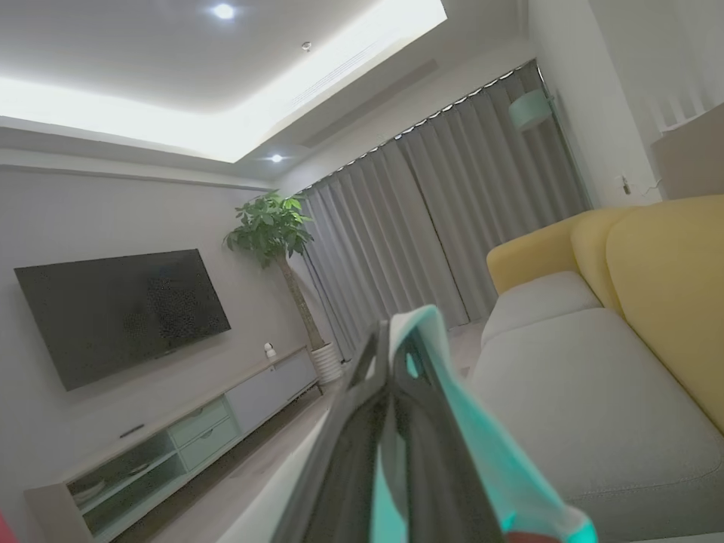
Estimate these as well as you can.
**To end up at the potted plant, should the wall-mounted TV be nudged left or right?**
Right

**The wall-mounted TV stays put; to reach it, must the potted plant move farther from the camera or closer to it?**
Closer

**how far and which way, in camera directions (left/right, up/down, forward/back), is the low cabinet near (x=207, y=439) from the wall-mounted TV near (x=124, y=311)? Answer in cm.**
Right by 60.2 cm, then down by 80.1 cm, then back by 9.2 cm

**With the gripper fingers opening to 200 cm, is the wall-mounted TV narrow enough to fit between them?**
Yes

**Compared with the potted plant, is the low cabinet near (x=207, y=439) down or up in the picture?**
Down

